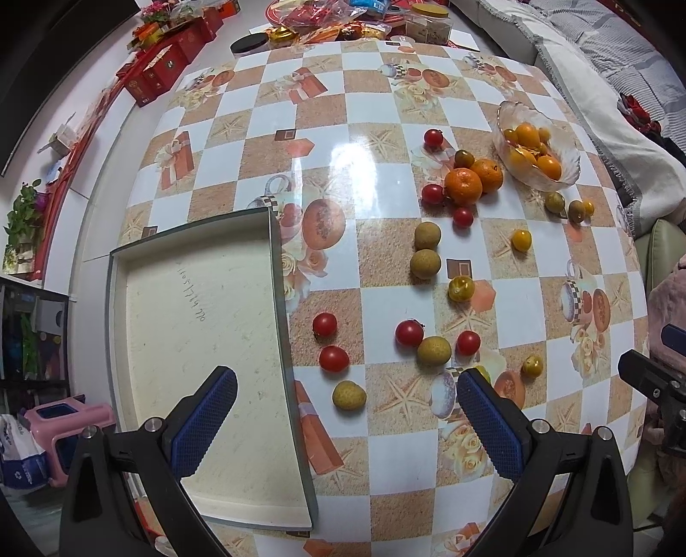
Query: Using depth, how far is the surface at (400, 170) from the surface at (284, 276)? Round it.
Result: 16 cm
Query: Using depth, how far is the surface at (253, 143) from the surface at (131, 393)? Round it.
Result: 33 cm
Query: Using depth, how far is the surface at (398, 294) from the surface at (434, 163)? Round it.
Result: 15 cm
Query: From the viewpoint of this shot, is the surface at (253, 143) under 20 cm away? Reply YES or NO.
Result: NO
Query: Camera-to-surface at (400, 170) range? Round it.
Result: 25 cm
